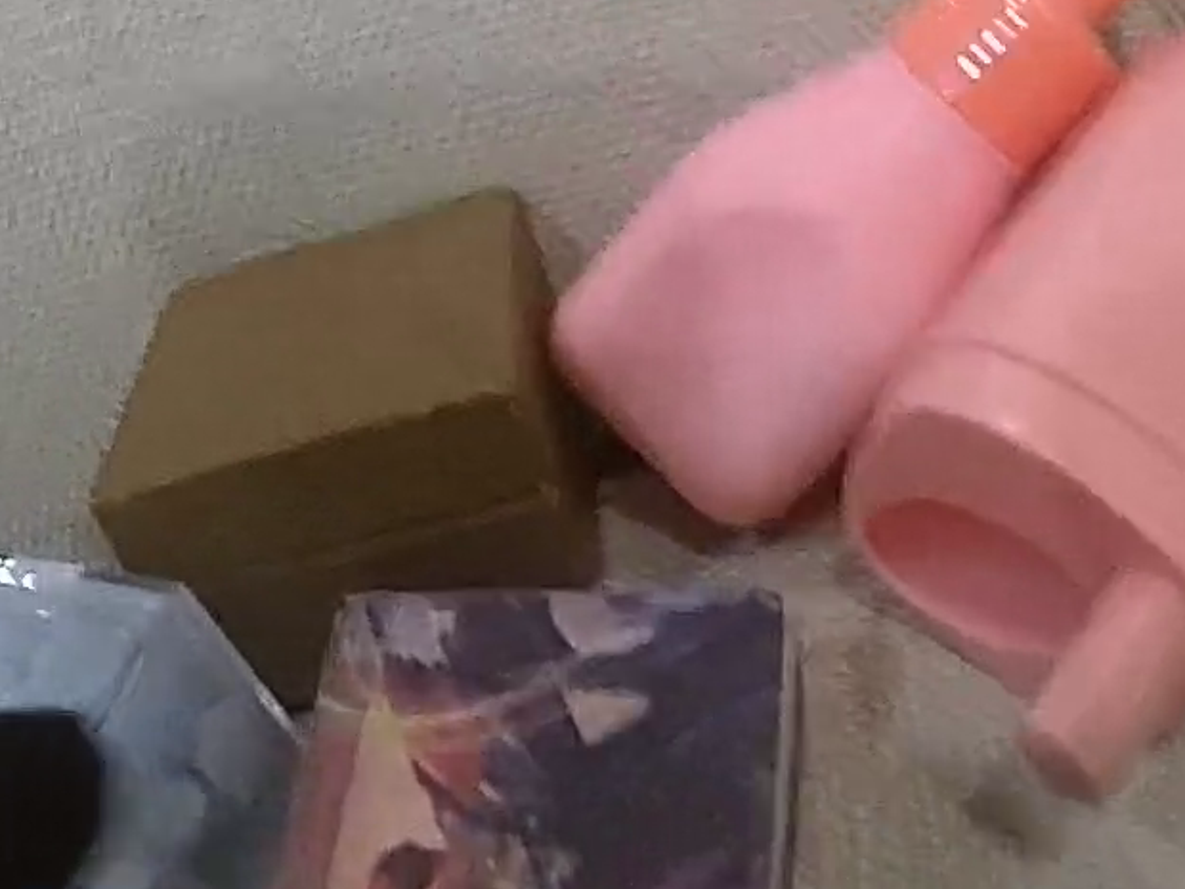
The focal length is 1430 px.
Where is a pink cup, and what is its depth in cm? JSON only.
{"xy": [1109, 465], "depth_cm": 14.8}
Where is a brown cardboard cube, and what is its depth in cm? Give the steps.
Location: (344, 411)
Endpoints: (105, 533), (565, 395)
Apparent size = √((565 - 105)² + (533 - 395)²) = 480 px
Actual size ≈ 6.5 cm
Depth = focal length · actual size / apparent size = 1430 · 6.5 / 480 = 19.4 cm
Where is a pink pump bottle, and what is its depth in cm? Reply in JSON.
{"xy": [736, 335], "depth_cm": 18.5}
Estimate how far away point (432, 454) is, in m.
0.18
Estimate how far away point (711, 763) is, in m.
0.13
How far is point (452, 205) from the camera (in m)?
0.21
